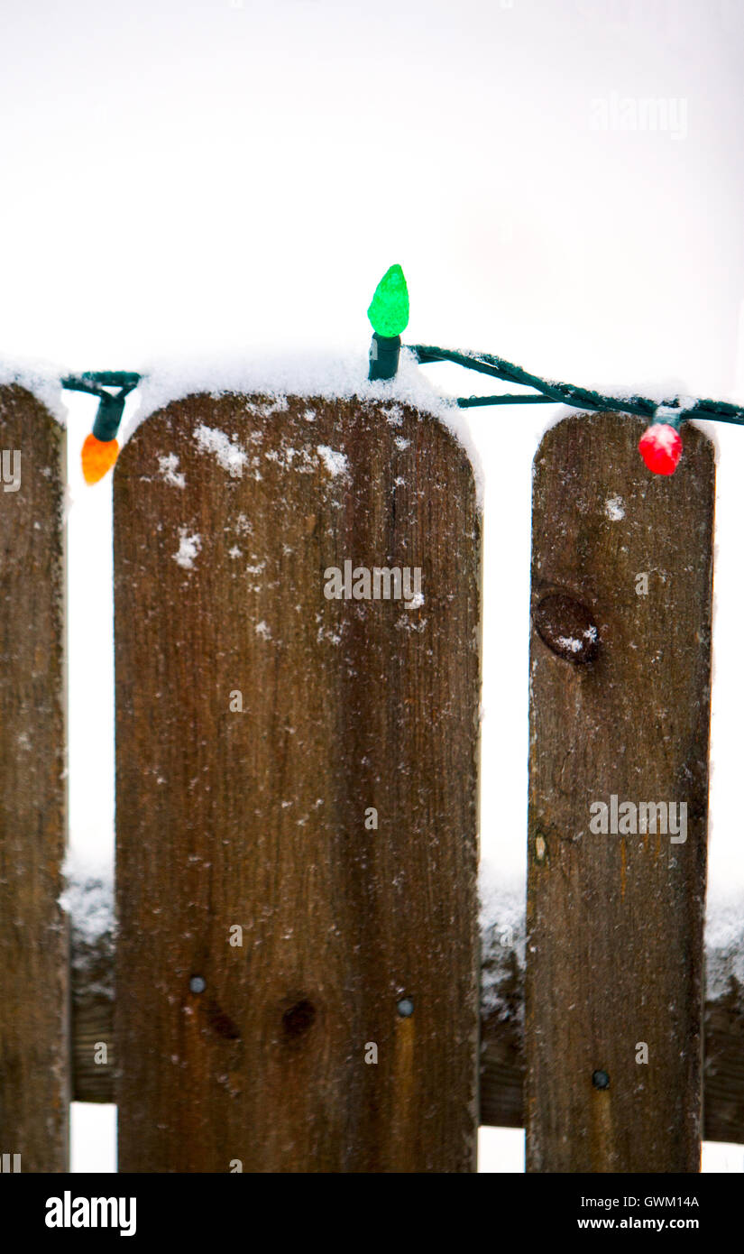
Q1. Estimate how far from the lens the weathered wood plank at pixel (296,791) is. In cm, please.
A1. 34.2 centimetres

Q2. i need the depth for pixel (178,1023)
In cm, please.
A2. 34.8 centimetres

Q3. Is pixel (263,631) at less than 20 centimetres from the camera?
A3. no

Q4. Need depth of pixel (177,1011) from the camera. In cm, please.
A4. 34.8 centimetres

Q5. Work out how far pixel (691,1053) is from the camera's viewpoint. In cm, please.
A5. 34.1 centimetres

